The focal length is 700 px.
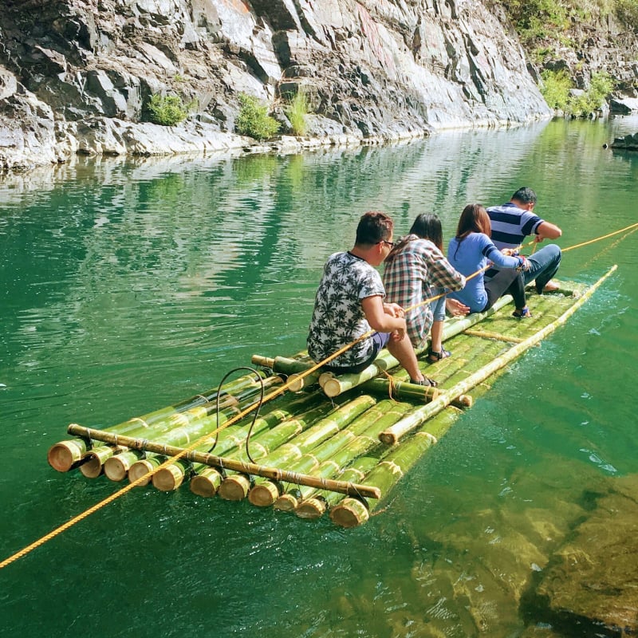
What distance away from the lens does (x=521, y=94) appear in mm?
60719

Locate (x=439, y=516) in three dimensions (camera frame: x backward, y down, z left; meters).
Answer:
(-5.74, 1.61, -0.99)

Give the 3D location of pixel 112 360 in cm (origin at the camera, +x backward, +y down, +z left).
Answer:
(-848, 50, 250)

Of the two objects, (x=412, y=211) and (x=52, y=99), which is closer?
(x=412, y=211)

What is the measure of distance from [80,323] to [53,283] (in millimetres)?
2413

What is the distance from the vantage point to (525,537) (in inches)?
218

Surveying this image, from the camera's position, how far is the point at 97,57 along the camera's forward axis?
29375 millimetres

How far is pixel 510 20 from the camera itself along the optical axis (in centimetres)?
6631

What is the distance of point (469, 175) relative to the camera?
27.5 meters

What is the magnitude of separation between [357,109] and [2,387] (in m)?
34.6

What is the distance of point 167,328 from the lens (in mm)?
9688

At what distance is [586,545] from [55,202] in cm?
1687

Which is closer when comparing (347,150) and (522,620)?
(522,620)

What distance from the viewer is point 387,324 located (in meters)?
6.27

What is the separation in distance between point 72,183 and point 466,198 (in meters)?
12.4

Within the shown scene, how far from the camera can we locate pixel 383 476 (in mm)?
5445

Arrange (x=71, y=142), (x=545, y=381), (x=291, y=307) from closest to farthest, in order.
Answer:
(x=545, y=381)
(x=291, y=307)
(x=71, y=142)

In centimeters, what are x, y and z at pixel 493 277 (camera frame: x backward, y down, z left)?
(-995, -59, -247)

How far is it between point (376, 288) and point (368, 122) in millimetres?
35079

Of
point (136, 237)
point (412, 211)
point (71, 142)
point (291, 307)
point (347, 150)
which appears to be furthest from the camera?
point (347, 150)

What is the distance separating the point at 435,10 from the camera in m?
52.7

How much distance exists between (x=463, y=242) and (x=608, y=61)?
265ft

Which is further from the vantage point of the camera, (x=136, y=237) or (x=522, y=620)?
(x=136, y=237)
